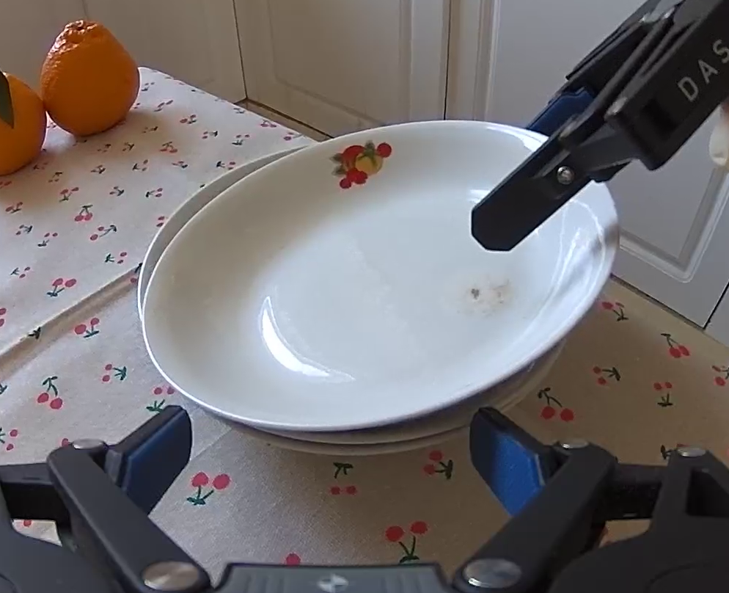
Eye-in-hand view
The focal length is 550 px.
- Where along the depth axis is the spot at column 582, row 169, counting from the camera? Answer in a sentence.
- The camera is separated from the spot at column 582, row 169 by 5.8 inches.
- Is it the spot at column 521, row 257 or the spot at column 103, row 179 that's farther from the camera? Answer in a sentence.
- As for the spot at column 521, row 257 and the spot at column 103, row 179, the farther away is the spot at column 103, row 179.
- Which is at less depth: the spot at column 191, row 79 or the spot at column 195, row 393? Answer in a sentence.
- Of the spot at column 191, row 79 and the spot at column 195, row 393, the shallower in depth is the spot at column 195, row 393.
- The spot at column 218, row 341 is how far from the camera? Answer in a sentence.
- Measured from the camera, the spot at column 218, row 341 is 7.1 inches away.
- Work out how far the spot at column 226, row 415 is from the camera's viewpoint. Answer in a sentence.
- In this image, the depth of the spot at column 226, row 415 is roughly 5.6 inches.
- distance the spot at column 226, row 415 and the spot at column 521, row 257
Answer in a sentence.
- A string stretched from the spot at column 226, row 415 to the spot at column 521, row 257 would measure 4.7 inches.
